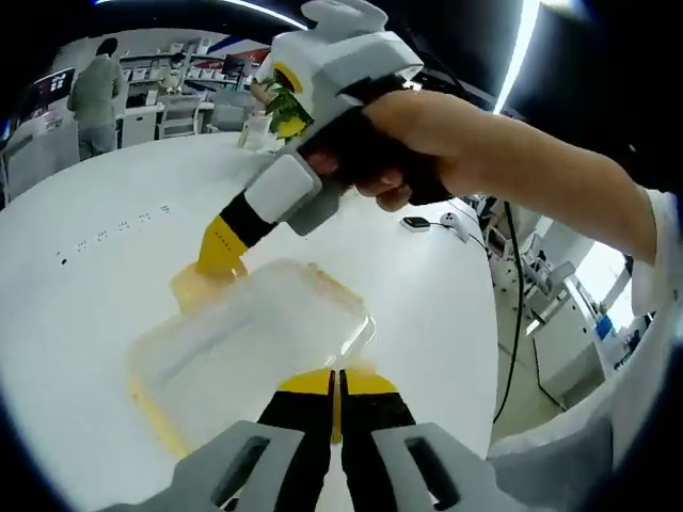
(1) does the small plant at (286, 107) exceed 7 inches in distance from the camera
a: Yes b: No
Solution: a: Yes
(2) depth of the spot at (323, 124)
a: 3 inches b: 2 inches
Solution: a: 3 inches
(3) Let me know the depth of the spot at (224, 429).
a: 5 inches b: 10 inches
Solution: a: 5 inches
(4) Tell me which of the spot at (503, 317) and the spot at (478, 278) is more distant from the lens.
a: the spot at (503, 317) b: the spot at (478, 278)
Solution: a: the spot at (503, 317)
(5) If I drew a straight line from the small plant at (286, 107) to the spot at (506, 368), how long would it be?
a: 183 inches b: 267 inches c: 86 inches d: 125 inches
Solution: c: 86 inches
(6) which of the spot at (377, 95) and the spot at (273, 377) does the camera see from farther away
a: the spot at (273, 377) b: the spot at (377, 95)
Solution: a: the spot at (273, 377)
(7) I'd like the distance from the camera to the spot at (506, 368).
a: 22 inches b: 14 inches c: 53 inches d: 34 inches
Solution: c: 53 inches
